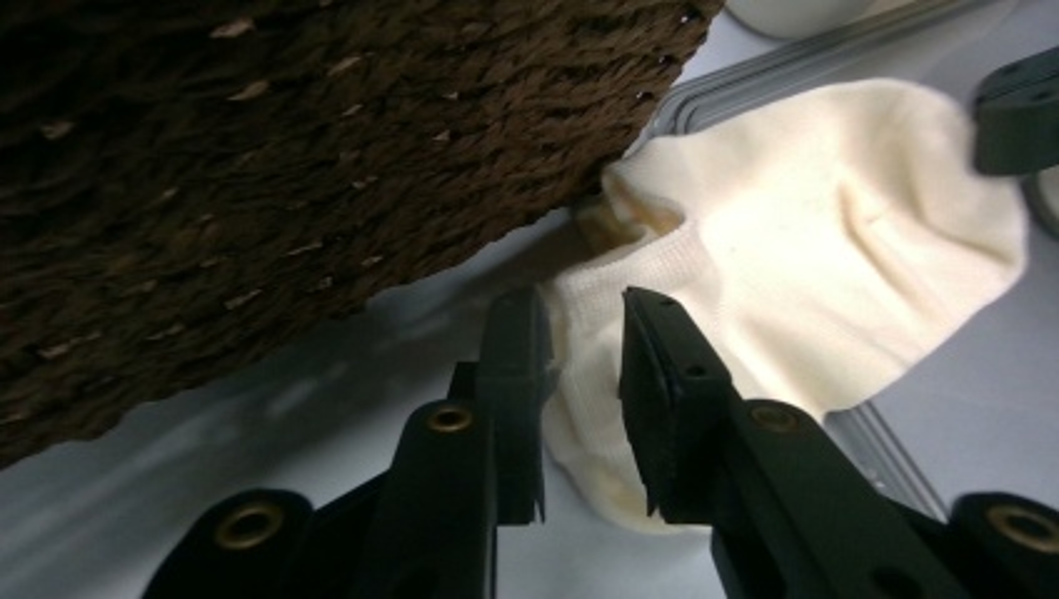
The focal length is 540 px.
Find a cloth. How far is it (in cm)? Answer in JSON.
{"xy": [832, 243], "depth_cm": 15.5}
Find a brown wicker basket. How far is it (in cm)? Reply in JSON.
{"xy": [273, 153], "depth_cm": 7.0}
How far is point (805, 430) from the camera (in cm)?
6.8
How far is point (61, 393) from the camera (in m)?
0.09
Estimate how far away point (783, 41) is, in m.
0.20
